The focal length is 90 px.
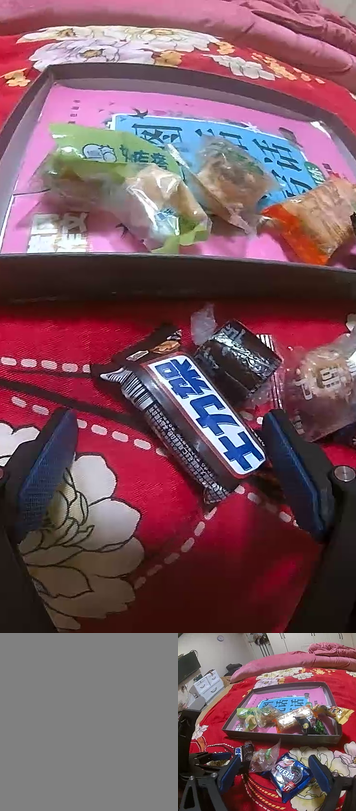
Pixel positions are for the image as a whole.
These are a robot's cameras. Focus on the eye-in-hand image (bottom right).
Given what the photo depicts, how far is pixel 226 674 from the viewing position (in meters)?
1.839

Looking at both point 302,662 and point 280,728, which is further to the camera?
point 302,662

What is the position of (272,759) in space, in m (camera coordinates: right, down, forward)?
(0.007, 0.057, 0.128)

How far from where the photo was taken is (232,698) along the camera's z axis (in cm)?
46.7

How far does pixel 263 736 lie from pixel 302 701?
0.526 feet

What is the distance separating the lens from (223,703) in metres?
0.466

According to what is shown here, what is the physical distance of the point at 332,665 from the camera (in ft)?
1.365

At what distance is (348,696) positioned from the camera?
0.611ft

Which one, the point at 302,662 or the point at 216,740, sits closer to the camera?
the point at 216,740

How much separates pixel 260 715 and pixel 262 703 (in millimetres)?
104

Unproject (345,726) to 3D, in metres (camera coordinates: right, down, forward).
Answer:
(0.174, 0.004, 0.142)

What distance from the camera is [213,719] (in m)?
0.397

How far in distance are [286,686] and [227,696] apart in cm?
39.4

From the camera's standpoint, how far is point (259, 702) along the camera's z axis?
33.6 cm

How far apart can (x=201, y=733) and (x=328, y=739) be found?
0.464 metres

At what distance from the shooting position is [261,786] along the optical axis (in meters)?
0.128

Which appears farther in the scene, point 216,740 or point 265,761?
point 216,740
